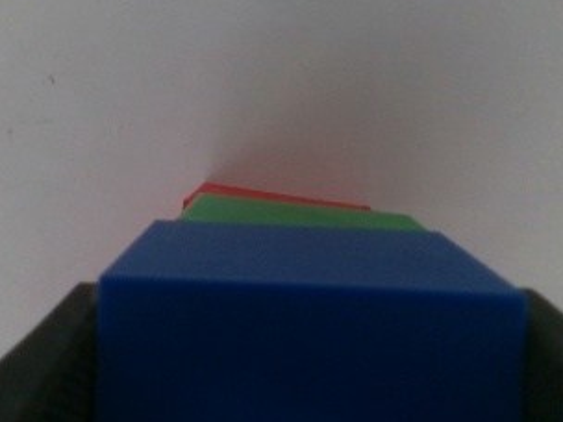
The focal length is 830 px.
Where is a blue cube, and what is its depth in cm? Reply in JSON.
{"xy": [308, 341], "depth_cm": 9.8}
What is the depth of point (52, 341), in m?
0.098
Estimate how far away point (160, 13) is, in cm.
24.3
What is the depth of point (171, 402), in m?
0.099
